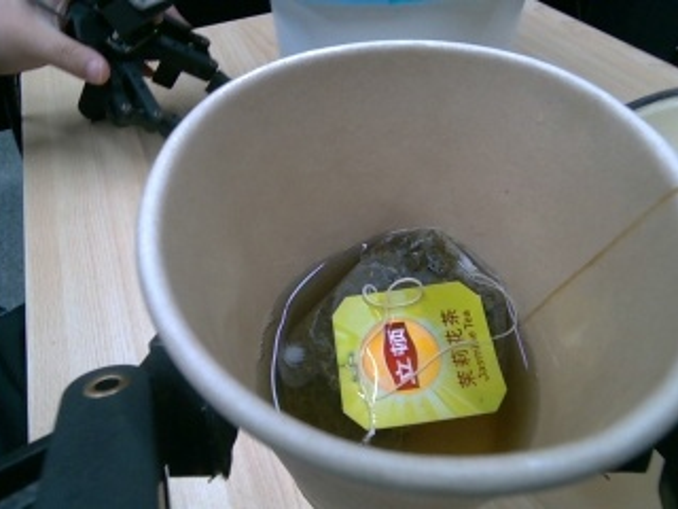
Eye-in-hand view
In terms of distance from the camera, does point <39, 416> exceed point <79, 185>? Return JSON.
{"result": false}
Depth check: which is nearer the camera, point <9, 177> or point <104, 348>? Return JSON.
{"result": "point <104, 348>"}
What's the camera depth reading for point <15, 191>? [m] Return JSON.
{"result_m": 1.436}
Could you estimate how far point <143, 317> is from the camera? [m] Return JSON.
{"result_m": 0.273}
How far off is point <37, 92> from whoever took this picture? [m] Return JSON.
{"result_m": 0.462}
